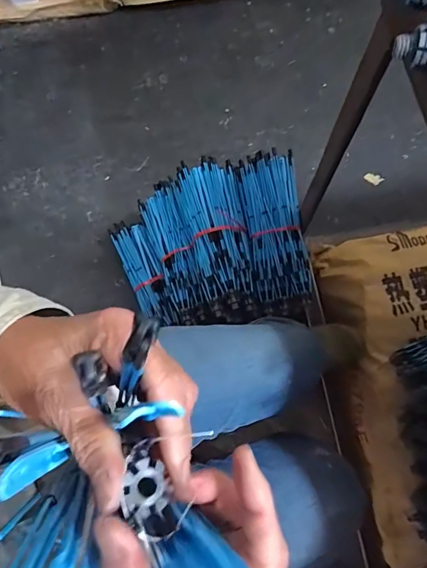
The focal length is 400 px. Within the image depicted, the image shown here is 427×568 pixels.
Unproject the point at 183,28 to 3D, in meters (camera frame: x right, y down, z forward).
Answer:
(-0.092, -0.786, 1.217)

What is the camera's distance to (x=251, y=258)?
0.769m

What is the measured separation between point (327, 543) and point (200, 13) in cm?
137.9

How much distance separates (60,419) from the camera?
0.565 ft

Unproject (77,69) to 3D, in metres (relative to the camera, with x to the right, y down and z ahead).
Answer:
(-0.411, -0.648, 1.197)

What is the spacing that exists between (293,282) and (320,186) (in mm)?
181

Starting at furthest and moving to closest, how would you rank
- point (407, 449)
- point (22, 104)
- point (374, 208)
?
1. point (22, 104)
2. point (374, 208)
3. point (407, 449)

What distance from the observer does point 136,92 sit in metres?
1.168

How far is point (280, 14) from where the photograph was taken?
1202mm

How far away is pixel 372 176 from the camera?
3.506 feet

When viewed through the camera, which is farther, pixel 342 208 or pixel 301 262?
pixel 342 208

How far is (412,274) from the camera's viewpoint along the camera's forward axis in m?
0.810

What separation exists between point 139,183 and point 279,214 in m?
0.480

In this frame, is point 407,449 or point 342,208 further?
point 342,208

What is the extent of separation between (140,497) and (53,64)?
136.5 cm

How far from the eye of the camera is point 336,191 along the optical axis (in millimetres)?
1092

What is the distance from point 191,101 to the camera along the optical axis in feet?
3.776

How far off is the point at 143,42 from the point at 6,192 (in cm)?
60.6

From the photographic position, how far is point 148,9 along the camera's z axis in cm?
120.9

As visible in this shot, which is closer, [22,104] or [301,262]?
[301,262]

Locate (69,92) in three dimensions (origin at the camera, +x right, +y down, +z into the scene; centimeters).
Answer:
(-42.1, -55.9, 116.1)

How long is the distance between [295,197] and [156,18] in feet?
2.791

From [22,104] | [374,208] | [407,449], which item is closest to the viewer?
[407,449]
